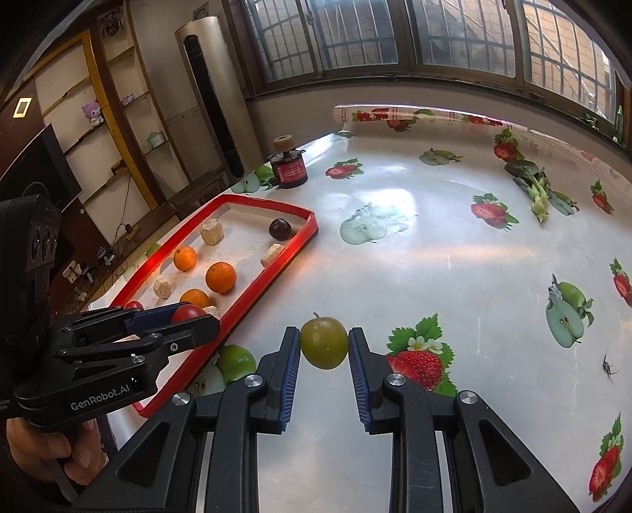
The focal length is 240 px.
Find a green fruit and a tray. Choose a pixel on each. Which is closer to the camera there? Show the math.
Green fruit: pixel (323, 342), depth ≈ 11.5 cm
Tray: pixel (269, 276), depth ≈ 24.9 cm
Comparison: 11.5 < 24.9
Closer to the camera: green fruit
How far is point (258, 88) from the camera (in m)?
1.586
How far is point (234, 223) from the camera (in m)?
0.359
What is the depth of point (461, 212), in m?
0.281
